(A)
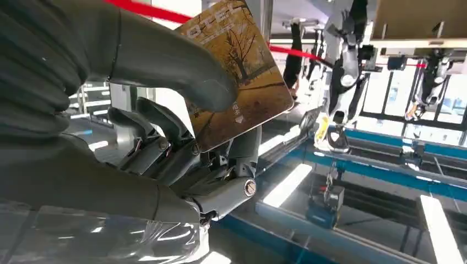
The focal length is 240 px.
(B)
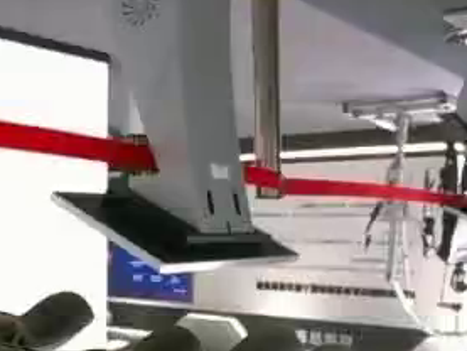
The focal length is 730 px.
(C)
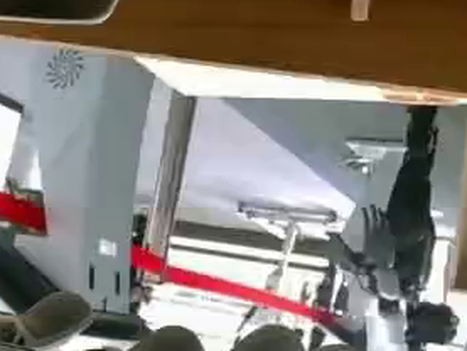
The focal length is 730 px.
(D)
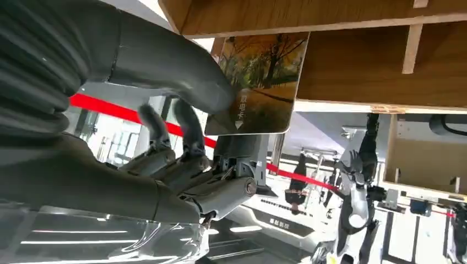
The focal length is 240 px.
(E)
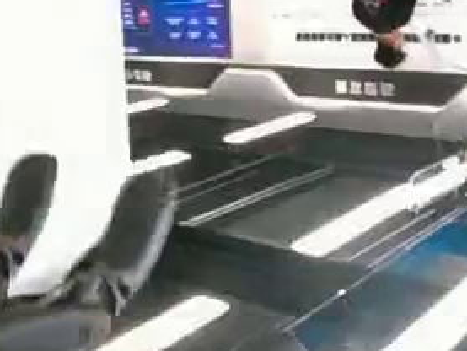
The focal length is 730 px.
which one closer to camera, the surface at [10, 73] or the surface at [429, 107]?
The surface at [10, 73].
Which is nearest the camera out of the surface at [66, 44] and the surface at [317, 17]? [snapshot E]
The surface at [66, 44].
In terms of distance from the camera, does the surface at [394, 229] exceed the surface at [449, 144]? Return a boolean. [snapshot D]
True
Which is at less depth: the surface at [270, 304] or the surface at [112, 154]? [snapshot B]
The surface at [112, 154].
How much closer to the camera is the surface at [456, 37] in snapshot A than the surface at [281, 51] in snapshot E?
6.41 meters.
